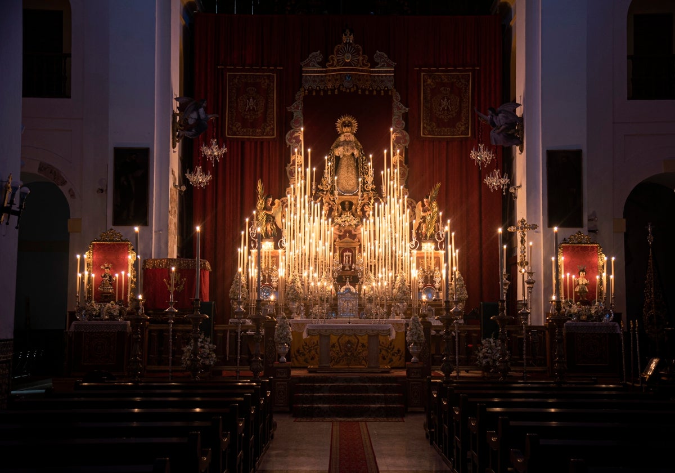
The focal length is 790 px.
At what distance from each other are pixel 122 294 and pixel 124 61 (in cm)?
440

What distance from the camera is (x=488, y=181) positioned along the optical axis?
1645 cm

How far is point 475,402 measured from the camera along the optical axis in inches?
253

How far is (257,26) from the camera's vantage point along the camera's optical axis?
57.9 feet

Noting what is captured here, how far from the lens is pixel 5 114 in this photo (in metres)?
8.60

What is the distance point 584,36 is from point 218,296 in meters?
9.08

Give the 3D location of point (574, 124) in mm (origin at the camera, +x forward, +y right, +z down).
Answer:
(14711, 4416, -2090)

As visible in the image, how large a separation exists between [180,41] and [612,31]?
29.1 feet

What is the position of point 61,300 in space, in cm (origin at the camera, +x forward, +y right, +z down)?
(1780, -623, 144)

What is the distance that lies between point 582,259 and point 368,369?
453cm

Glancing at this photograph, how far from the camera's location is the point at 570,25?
14.8 m

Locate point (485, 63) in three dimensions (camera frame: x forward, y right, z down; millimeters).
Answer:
(17625, 3295, -3847)

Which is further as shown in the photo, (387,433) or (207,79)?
(207,79)

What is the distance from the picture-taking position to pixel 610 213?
1485 cm

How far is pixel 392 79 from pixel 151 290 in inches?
284

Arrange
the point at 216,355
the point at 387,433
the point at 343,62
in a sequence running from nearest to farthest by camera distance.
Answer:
the point at 387,433 → the point at 216,355 → the point at 343,62

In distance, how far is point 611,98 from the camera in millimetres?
15062

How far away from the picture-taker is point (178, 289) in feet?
45.8

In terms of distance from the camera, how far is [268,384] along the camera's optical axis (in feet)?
29.8

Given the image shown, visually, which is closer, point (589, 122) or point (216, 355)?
point (216, 355)

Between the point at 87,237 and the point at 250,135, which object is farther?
the point at 250,135

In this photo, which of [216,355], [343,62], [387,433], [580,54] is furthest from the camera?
[343,62]

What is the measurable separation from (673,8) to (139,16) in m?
10.9
